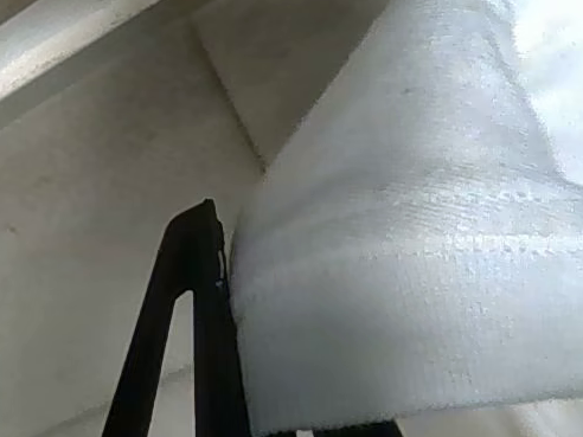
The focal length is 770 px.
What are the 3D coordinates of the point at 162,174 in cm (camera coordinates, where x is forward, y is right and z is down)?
(59.4, -10.2, -3.4)

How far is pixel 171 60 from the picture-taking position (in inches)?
22.88

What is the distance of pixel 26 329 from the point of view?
619mm

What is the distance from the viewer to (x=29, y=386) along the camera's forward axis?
627 millimetres

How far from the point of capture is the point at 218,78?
1.908ft

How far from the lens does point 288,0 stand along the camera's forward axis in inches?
22.24

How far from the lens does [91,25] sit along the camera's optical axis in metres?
0.496

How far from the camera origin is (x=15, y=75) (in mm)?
503

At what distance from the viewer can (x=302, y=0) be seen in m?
0.564

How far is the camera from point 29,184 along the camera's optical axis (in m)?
0.600
